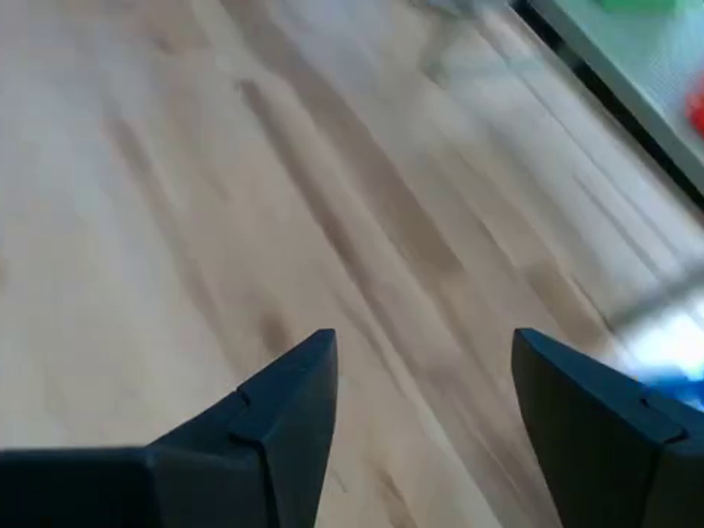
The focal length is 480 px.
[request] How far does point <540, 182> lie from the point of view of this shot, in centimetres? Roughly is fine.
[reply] 44
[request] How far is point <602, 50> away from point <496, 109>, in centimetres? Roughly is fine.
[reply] 17
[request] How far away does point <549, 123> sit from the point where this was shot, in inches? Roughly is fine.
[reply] 19
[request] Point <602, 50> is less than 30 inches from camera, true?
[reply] yes
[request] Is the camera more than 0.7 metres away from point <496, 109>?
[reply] no
